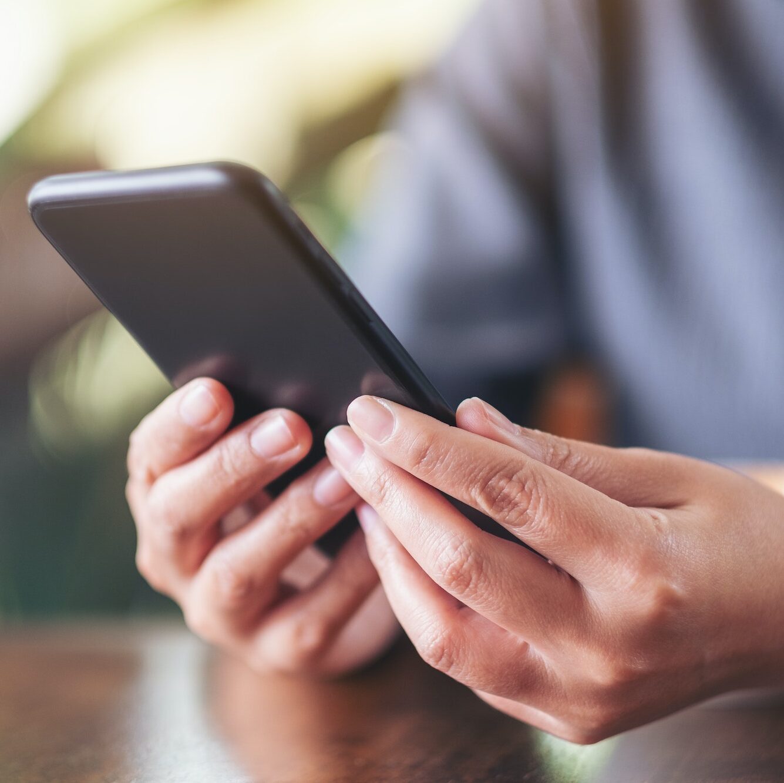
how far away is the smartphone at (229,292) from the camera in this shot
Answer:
About 0.291 metres from the camera.
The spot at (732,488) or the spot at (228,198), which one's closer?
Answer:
The spot at (228,198) is closer to the camera.
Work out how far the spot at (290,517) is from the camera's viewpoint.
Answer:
I'd estimate 0.343 metres.
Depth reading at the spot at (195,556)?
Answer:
It's 0.378 metres away.
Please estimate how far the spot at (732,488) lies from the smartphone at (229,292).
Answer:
0.144 metres
